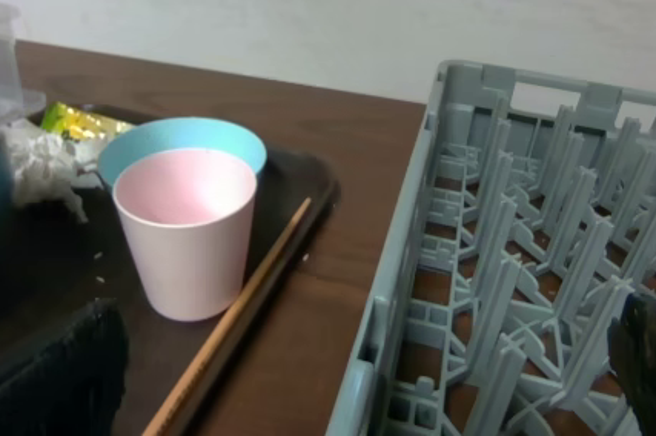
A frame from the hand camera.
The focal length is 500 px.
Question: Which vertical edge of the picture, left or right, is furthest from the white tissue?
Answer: right

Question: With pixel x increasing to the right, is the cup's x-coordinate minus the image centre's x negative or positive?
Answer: negative

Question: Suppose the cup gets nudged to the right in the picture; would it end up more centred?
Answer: yes

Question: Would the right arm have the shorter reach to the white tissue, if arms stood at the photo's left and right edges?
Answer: no

